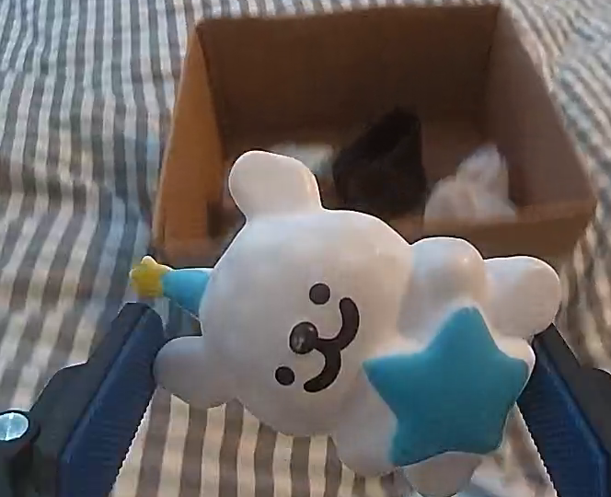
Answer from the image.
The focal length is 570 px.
Depth of the spot at (x=552, y=237) minus depth of the spot at (x=475, y=390) (centimeters)?
17.6
Depth of the spot at (x=394, y=188) minus depth of the spot at (x=2, y=456) (centimeters)?
29.9
Checking: how far is the spot at (x=348, y=437) from my camera right now (centimeters)?
10.2
Find the distance between the spot at (x=114, y=416) and the camera. Use centimeters.
9.1
What's the z-distance of the spot at (x=411, y=376) from the camera (centimeters)?
9.2
Using depth, how far is the spot at (x=475, y=390) from the spot at (x=552, y=237) (centimeters)?
20.3
